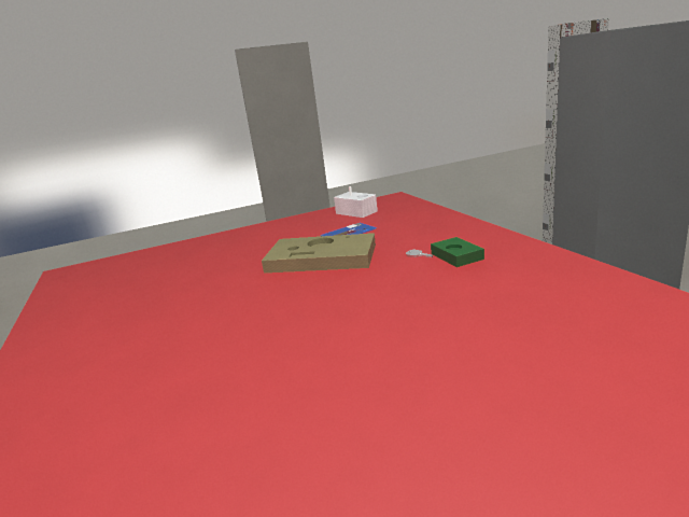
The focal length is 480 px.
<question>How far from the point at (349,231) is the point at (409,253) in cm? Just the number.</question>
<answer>17.0</answer>
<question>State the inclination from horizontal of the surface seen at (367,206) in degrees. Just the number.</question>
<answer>90</answer>
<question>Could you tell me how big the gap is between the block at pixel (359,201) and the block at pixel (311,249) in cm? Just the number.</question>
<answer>15.4</answer>
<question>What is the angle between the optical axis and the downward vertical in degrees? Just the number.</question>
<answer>69</answer>
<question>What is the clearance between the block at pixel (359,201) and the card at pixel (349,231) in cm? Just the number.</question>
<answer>3.2</answer>
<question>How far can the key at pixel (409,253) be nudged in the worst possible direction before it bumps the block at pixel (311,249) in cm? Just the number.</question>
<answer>4.9</answer>
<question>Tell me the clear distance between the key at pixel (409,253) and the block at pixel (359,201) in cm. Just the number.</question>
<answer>21.6</answer>
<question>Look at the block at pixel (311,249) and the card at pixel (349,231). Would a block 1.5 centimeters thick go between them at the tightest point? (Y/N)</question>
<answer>Y</answer>
